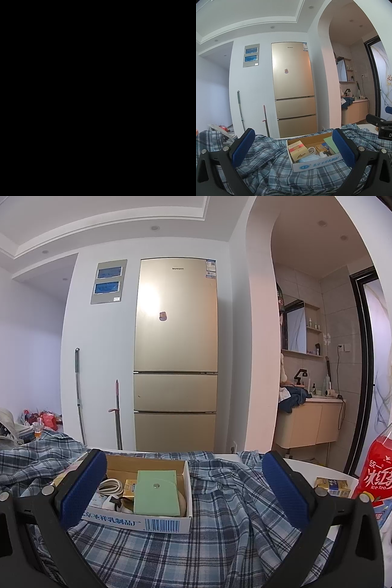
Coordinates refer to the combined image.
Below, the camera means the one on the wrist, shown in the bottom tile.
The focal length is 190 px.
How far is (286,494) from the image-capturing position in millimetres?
77

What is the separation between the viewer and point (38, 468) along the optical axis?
0.885ft

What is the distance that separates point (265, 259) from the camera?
45.89 inches

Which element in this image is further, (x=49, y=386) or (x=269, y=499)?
(x=49, y=386)

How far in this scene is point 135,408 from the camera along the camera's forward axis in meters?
1.121

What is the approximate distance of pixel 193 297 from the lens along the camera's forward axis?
1085mm

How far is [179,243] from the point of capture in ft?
4.920

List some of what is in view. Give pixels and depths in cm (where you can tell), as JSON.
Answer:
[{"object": "small yellow carton", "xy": [332, 485]}, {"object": "gold fridge", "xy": [176, 356], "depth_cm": 111.3}, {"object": "blue plaid shirt", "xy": [232, 528], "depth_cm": 22.7}, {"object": "red iced-tea bottle", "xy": [385, 458]}, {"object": "shallow cardboard box", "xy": [153, 522], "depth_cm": 20.7}]

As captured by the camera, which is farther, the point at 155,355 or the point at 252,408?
the point at 252,408

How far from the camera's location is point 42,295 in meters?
2.060

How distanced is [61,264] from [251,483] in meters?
2.868

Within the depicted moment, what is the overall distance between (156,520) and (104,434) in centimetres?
165.5

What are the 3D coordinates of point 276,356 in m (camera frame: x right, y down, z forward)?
(0.592, -0.261, 1.256)

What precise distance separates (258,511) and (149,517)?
0.175 metres

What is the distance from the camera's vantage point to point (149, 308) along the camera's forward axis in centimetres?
106.5

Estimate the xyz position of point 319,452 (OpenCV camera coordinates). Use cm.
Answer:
(151.1, 70.6, 178.2)

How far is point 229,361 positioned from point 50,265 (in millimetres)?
2619

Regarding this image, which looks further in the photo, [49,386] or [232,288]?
[49,386]
